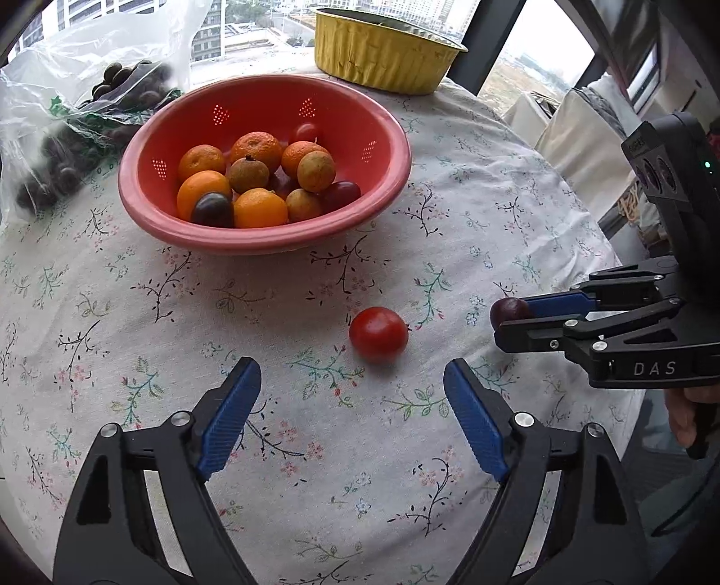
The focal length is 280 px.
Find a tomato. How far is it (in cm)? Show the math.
Position in the image: (379, 333)
Opposite edges: (357, 314), (398, 355)
Apparent size = sqrt((398 - 357)**2 + (355 - 314)**2) = 58 px
Physical size ~ 3.2 cm
Depth = focal length * physical size / apparent size = 280 * 3.2 / 58 = 15.4 cm
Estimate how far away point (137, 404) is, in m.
0.115
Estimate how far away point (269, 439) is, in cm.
12.8
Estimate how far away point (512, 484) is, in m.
0.045
